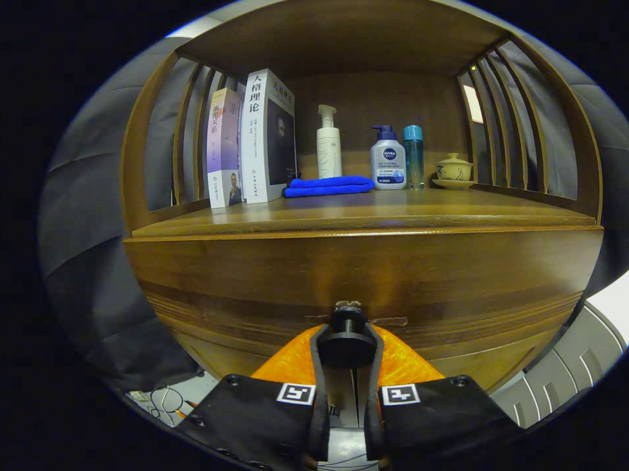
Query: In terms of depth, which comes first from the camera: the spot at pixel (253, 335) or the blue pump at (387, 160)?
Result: The closer one is the spot at pixel (253, 335).
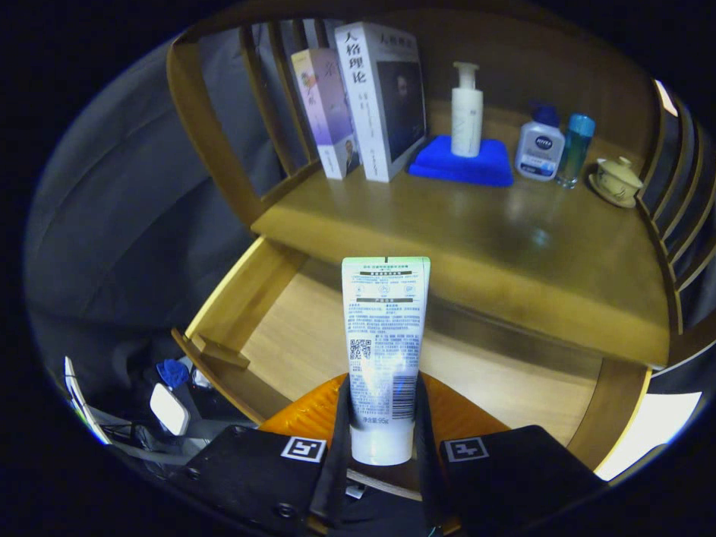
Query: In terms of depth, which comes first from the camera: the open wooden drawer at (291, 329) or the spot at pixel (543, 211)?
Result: The closer one is the spot at pixel (543, 211).
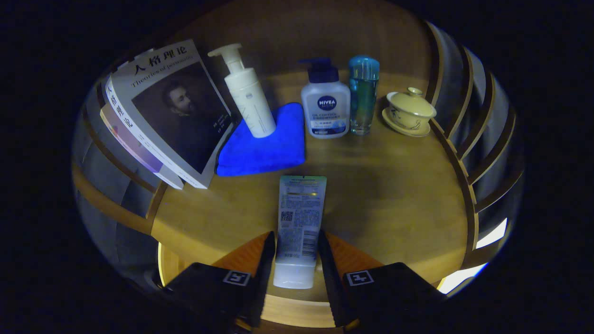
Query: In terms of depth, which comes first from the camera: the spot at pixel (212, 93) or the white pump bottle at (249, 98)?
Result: The closer one is the white pump bottle at (249, 98).
